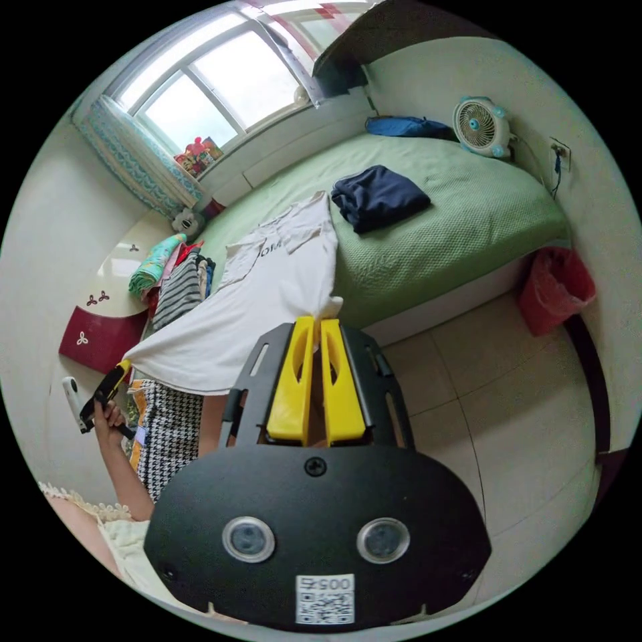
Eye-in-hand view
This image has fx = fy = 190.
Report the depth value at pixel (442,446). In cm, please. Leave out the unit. 51.7
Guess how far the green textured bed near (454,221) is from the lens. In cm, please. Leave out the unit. 33.7
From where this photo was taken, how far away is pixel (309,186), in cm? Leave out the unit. 76.9
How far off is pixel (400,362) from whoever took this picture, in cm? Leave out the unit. 74.1
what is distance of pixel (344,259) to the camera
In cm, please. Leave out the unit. 42.2
